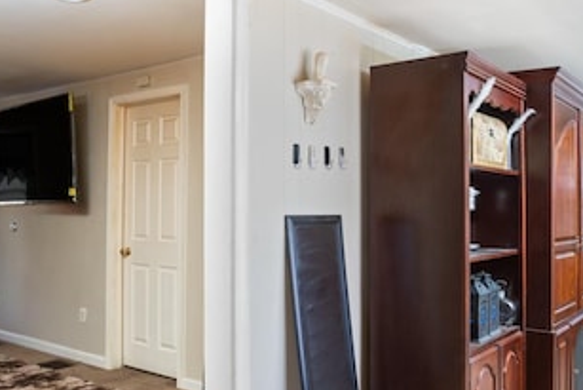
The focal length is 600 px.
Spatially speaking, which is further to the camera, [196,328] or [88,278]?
[88,278]

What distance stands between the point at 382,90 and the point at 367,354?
3.97 feet

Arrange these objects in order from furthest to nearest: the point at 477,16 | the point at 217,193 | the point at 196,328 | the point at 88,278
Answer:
the point at 88,278, the point at 196,328, the point at 477,16, the point at 217,193

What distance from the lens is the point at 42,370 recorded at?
487cm

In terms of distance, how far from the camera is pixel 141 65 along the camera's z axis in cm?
448

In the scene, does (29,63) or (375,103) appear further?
(29,63)

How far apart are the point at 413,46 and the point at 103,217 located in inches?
116

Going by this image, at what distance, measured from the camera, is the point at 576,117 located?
3.33 metres

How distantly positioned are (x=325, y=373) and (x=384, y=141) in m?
1.05

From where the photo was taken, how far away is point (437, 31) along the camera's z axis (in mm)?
2956

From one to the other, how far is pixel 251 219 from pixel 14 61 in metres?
2.90

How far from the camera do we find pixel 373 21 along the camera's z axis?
2.83 m

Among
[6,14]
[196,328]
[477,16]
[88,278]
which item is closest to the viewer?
[477,16]

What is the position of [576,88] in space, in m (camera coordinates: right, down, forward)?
(1.60, -0.59, 3.26)

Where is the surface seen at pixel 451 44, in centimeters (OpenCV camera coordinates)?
(86, -80, 321)

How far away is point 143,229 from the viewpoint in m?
4.81

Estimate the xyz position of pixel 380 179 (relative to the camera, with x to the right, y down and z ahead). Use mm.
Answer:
(410, -65, 2693)

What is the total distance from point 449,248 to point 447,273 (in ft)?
0.34

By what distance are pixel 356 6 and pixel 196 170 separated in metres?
2.02

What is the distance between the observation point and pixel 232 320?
7.12ft

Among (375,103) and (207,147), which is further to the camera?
(375,103)

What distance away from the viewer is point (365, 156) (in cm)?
279

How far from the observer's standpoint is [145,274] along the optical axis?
188 inches
